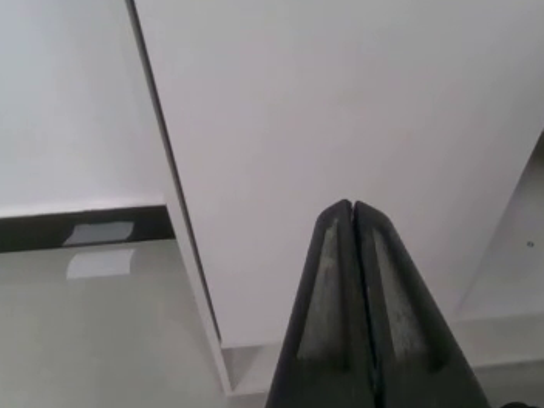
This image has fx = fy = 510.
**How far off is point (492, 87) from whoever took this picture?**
Around 26.2 cm

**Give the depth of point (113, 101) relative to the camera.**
Around 52.6 cm

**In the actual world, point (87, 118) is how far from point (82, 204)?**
Around 12.7 cm

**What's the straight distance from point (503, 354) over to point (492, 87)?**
Around 36.3 cm

